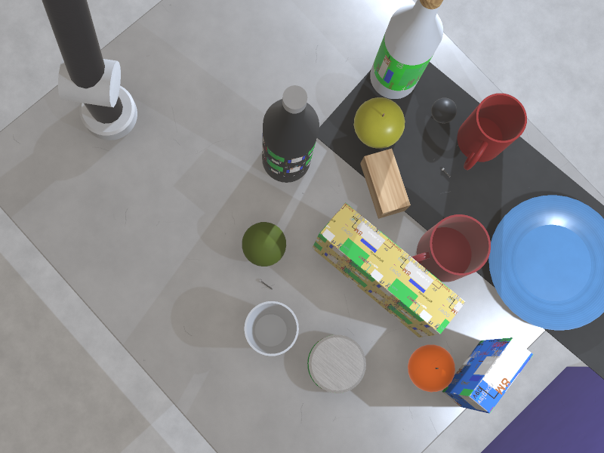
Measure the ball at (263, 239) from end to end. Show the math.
True span ≈ 6.4 cm
Opposite edges: (263, 222), (263, 266)
Apparent span = 266 - 222 = 44 px
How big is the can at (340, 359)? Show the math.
True span ≈ 8.4 cm
Opposite edges: (316, 384), (357, 343)
Apparent span = sqrt((357 - 316)^2 + (384 - 343)^2) = 58 px
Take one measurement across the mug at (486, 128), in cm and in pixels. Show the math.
True span ≈ 7.2 cm
Opposite edges: (472, 112), (504, 148)
Apparent span = sqrt((504 - 472)^2 + (148 - 112)^2) = 48 px
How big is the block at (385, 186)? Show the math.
True span ≈ 9.5 cm
Opposite edges: (375, 153), (394, 213)
Apparent span = sqrt((394 - 375)^2 + (213 - 153)^2) = 63 px
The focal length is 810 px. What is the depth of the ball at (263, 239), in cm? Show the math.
Distance from the camera = focal length * true span / apparent span = 810 * 6.4 / 44 = 117.8 cm
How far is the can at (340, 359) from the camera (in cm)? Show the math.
Distance from the camera = focal length * true span / apparent span = 810 * 8.4 / 58 = 117.3 cm
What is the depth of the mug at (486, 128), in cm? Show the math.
Distance from the camera = focal length * true span / apparent span = 810 * 7.2 / 48 = 121.5 cm
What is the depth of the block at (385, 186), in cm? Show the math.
Distance from the camera = focal length * true span / apparent span = 810 * 9.5 / 63 = 122.1 cm
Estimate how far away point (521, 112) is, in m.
1.189
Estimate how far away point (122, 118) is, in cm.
123.0
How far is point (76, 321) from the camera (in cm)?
207.7
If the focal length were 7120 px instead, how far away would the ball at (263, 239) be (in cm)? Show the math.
Distance from the camera = focal length * true span / apparent span = 7120 * 6.4 / 44 = 1035.6 cm
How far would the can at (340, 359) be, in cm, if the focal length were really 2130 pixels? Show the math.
Distance from the camera = focal length * true span / apparent span = 2130 * 8.4 / 58 = 308.5 cm
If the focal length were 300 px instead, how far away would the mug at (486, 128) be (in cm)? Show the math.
Distance from the camera = focal length * true span / apparent span = 300 * 7.2 / 48 = 45.0 cm
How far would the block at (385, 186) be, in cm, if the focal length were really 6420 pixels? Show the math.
Distance from the camera = focal length * true span / apparent span = 6420 * 9.5 / 63 = 968.1 cm
